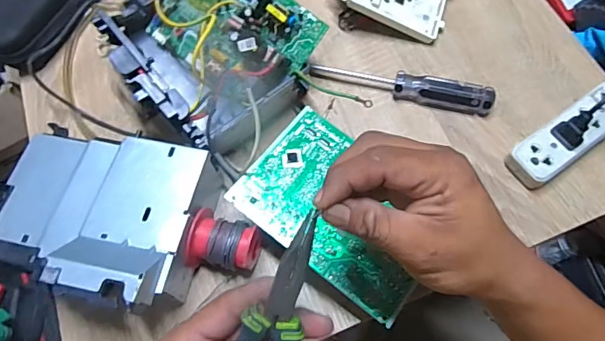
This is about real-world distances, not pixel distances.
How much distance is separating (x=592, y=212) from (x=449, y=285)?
0.240 metres

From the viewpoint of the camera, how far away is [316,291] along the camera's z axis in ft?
1.343

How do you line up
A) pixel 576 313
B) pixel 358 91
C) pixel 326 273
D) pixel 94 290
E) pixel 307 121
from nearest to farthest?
pixel 576 313, pixel 94 290, pixel 326 273, pixel 307 121, pixel 358 91

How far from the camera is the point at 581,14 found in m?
0.841

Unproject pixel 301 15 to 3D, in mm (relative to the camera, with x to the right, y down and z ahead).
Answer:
(0, -155, 451)

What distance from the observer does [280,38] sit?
1.508 feet

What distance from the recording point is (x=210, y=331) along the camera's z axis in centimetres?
28.8

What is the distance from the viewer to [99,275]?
33.4 centimetres

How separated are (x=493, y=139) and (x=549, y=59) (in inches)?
4.87

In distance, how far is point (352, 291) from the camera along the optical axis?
14.64 inches

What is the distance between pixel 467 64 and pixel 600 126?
146 mm

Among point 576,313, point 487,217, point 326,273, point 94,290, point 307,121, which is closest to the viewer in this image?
point 487,217

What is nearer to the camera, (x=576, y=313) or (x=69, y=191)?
(x=576, y=313)

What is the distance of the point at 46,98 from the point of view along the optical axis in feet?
1.644

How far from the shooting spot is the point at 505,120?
462 mm

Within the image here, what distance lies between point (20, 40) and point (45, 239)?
0.249 m

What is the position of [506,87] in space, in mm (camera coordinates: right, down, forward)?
(220, -89, 476)

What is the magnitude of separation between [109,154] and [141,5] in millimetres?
167

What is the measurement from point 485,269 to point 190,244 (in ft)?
0.769

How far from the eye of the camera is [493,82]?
0.480 m

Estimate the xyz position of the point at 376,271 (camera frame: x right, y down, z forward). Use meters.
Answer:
(0.062, 0.084, 0.374)

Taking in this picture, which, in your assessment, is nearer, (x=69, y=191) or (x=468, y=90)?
(x=69, y=191)

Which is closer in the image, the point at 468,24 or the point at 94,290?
the point at 94,290
